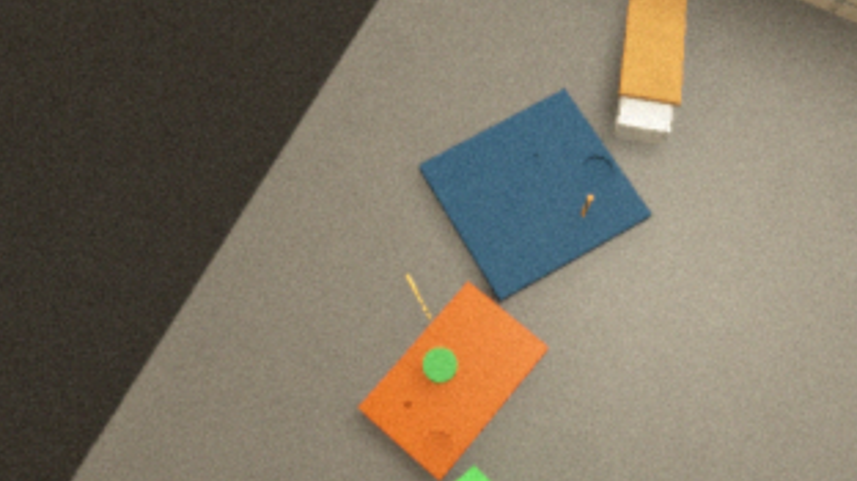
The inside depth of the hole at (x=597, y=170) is 0.7 centimetres.
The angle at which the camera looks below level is 72 degrees.
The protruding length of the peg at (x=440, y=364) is 1.4 centimetres.
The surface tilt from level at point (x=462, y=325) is 0 degrees.
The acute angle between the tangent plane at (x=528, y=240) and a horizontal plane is 0 degrees.
